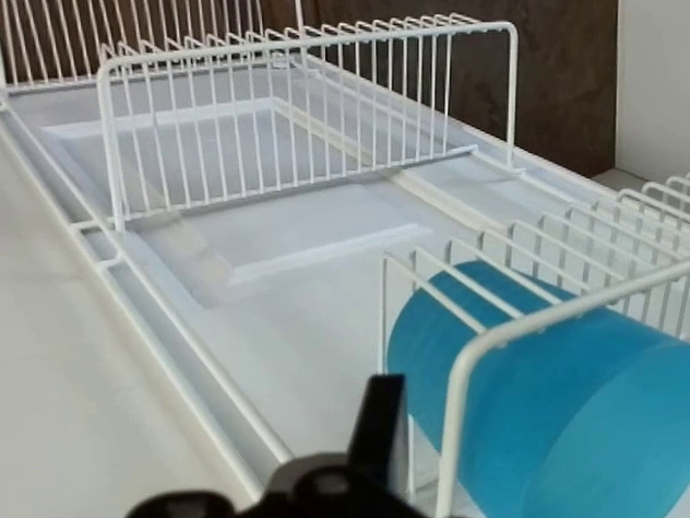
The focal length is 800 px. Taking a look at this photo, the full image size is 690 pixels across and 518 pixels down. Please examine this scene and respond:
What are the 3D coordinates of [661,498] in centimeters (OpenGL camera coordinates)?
(9.4, -7.2, -22.5)

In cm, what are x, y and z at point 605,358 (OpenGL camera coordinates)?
(6.5, -2.5, -19.4)

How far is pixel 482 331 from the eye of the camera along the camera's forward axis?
20.0 cm

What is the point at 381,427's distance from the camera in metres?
0.132

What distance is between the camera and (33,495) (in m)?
0.327

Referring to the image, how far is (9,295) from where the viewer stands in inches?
18.59

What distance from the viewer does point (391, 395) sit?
0.472 ft

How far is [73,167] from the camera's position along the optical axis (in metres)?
0.642

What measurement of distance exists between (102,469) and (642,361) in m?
0.232

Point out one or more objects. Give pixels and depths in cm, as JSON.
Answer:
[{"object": "blue plastic tumbler", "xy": [557, 414], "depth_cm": 19.0}]

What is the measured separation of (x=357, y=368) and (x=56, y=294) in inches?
7.09

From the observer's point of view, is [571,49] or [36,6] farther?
[571,49]

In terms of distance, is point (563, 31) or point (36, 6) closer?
point (36, 6)

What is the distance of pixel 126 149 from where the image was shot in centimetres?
68.3

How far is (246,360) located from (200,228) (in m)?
0.165

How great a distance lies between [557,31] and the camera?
3.887 ft

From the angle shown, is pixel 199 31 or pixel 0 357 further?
pixel 199 31

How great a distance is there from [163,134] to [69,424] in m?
0.400
